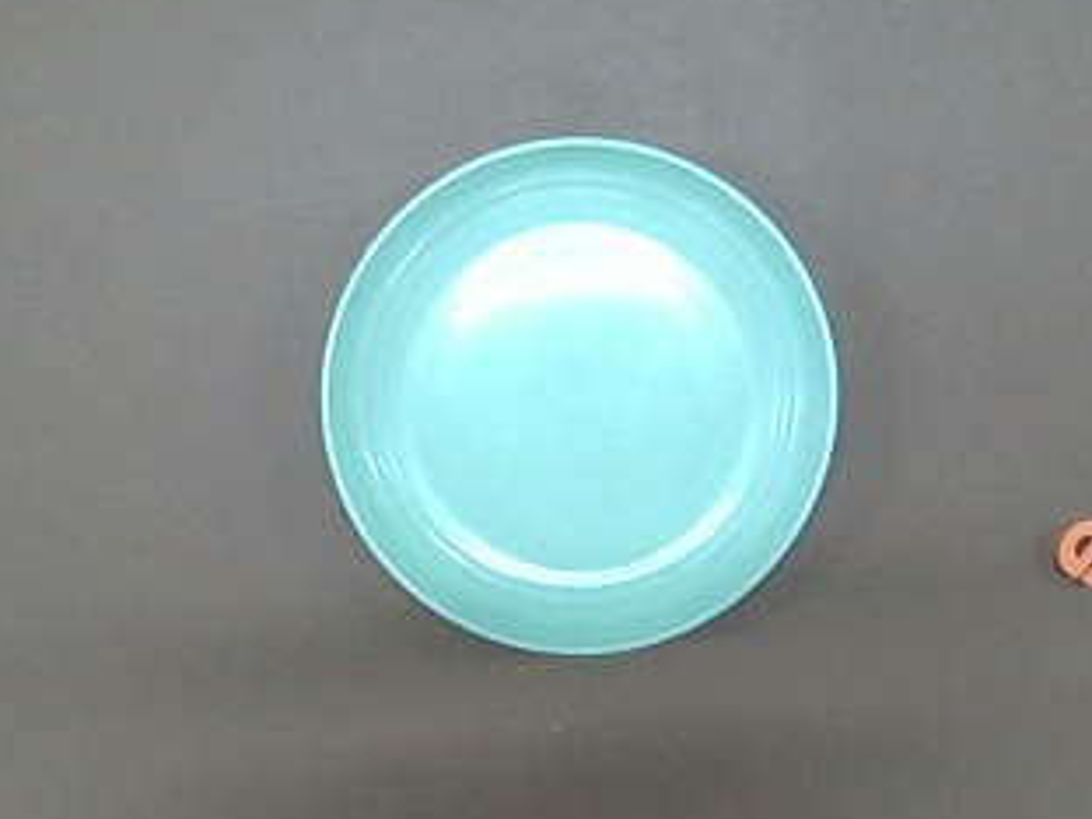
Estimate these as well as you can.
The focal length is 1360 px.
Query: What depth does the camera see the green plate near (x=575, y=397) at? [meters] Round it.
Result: I'd estimate 0.54 meters.
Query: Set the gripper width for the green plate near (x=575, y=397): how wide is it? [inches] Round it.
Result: 8 inches or so.
